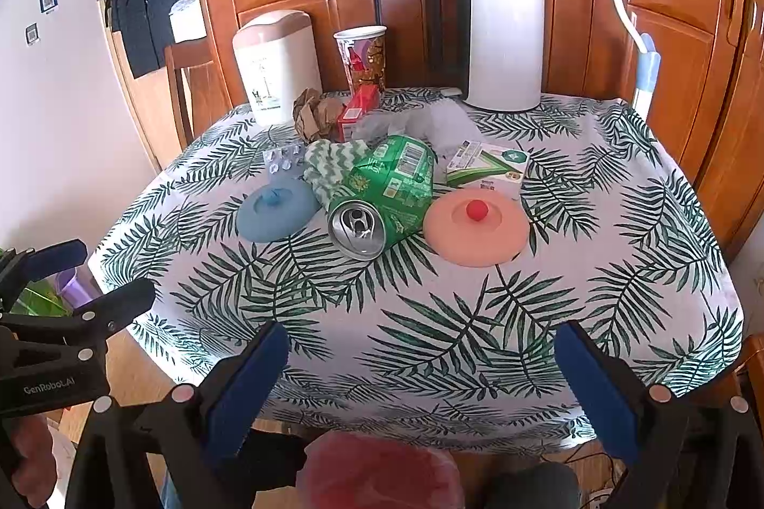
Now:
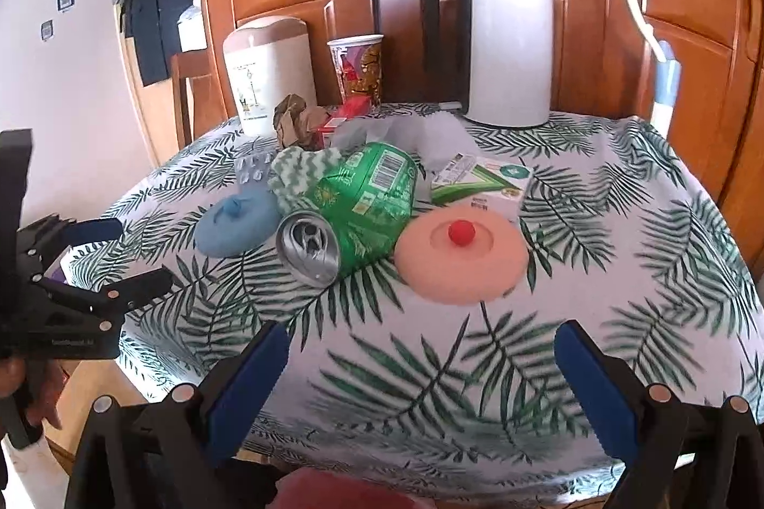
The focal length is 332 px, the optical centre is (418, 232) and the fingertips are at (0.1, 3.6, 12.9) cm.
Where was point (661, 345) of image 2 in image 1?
[636, 296]
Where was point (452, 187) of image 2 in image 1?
[463, 171]
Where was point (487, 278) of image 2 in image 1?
[499, 245]
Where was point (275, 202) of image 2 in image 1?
[310, 189]
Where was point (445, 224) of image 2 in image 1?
[463, 204]
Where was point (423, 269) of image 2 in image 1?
[449, 241]
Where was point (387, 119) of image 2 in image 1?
[403, 113]
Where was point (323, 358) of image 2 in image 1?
[379, 315]
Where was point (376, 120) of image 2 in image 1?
[395, 114]
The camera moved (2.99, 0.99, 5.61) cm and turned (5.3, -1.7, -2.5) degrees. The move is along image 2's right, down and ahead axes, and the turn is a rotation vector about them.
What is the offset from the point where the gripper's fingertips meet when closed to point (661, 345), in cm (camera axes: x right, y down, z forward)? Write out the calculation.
Same point in image 1: (636, 296)
Lens distortion: too large to triangulate
Estimated depth ≈ 15.8 cm
Right of the camera ≈ 15.3 cm
Down from the camera ≈ 7.1 cm
Offset = (right, down, depth) − fingertips = (15.3, 7.1, 15.8) − (0.1, 3.6, 12.9) = (15.2, 3.5, 2.9) cm
Between the fingers? no
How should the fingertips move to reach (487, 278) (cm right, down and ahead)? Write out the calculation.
Same point in image 1: (499, 245)
Lens distortion: small
Corrected for the turn = (499, 245) rotated by (-5.3, 1.7, 2.5) degrees = (509, 280)
Shift in x = 509 − 487 = 22 px
Pixels from centre = 509 − 418 = 91 px
Depth = (focal length × move right − pixels from centre × move ahead) ÷ shift = (332 × 2.99 − 91 × 5.61) ÷ 22 = (992.68 − 510.51) ÷ 22 = 482.17 ÷ 22 = 21.9 cm
Right of the camera ≈ 4.7 cm
Down from the camera ≈ 3.1 cm
Offset = (right, down, depth) − fingertips = (4.7, 3.1, 21.9) − (0.1, 3.6, 12.9) = (4.6, -0.5, 9.0) cm
Between the fingers? no
